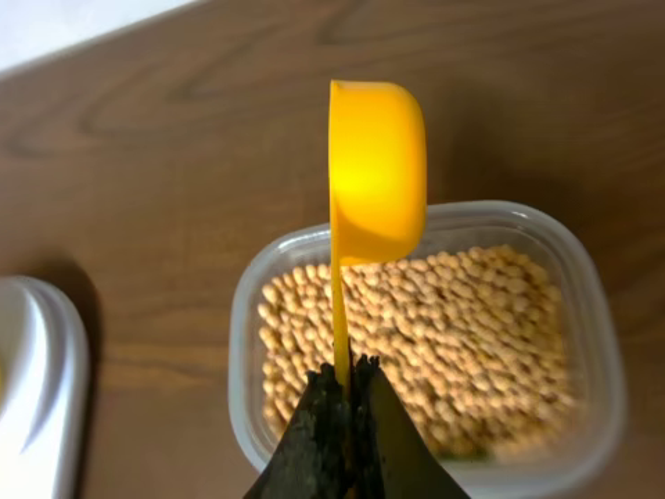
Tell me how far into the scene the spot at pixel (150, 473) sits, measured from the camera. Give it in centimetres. approximately 28.3 centimetres
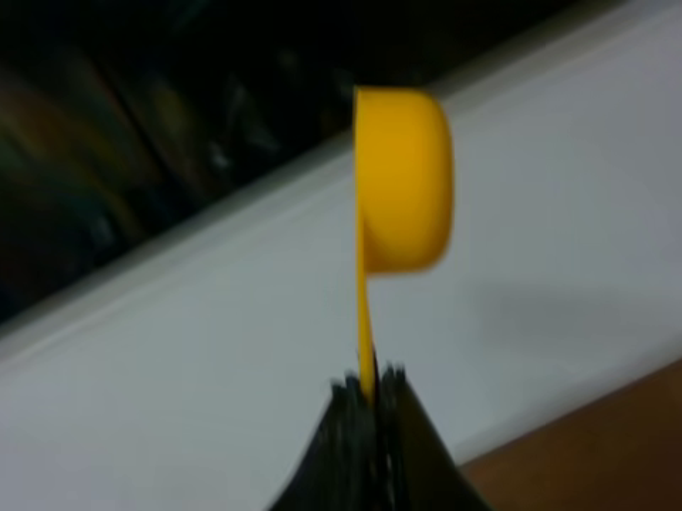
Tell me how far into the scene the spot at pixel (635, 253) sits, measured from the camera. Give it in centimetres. approximately 48.8 centimetres
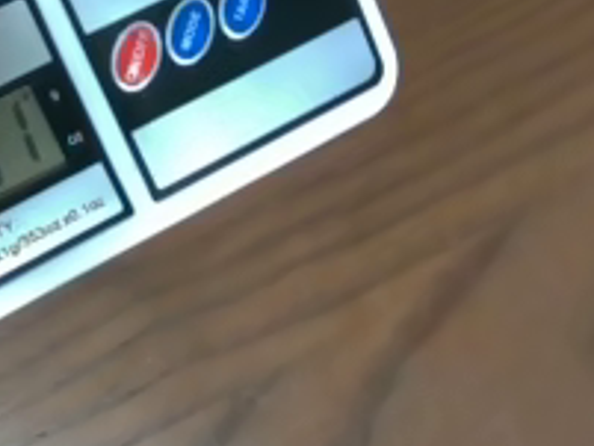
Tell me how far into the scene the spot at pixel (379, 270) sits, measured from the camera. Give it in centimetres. approximately 25.8 centimetres
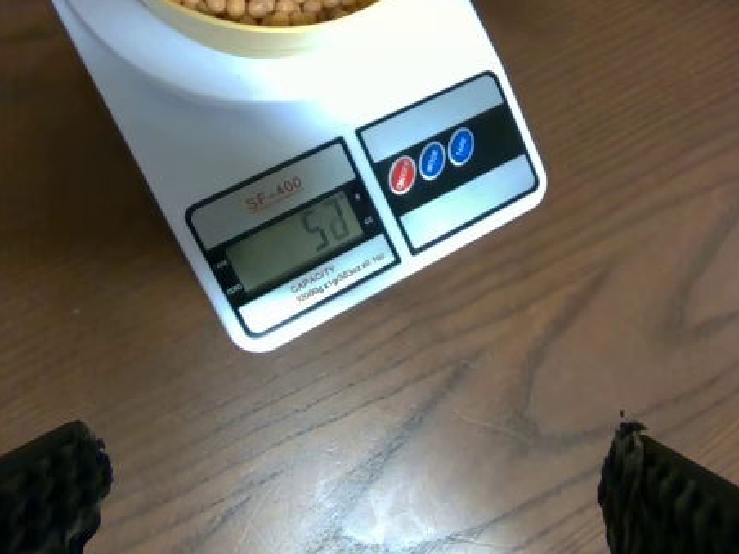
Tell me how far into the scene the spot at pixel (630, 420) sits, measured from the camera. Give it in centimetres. approximately 25.4 centimetres
